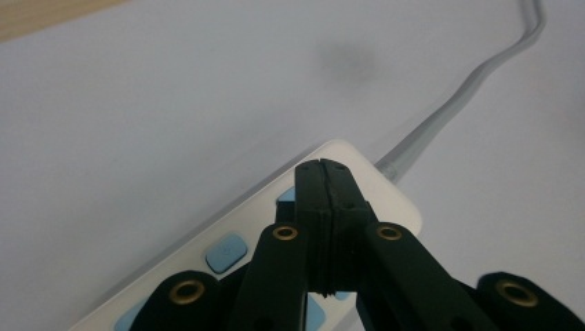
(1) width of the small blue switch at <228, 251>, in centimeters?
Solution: The small blue switch at <228, 251>: about 1.1 cm.
